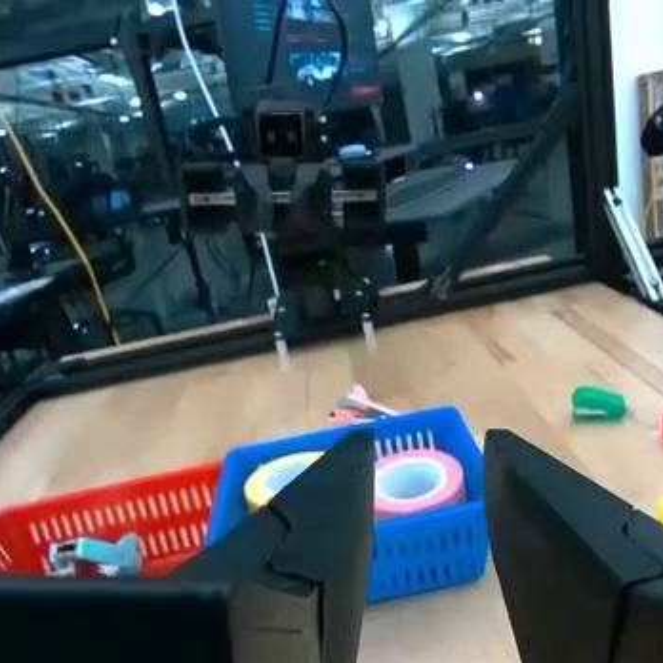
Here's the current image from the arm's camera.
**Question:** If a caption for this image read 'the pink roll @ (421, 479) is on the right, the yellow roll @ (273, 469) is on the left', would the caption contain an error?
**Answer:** no

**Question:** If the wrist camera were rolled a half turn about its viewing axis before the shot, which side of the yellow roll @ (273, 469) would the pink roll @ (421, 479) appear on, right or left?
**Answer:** left

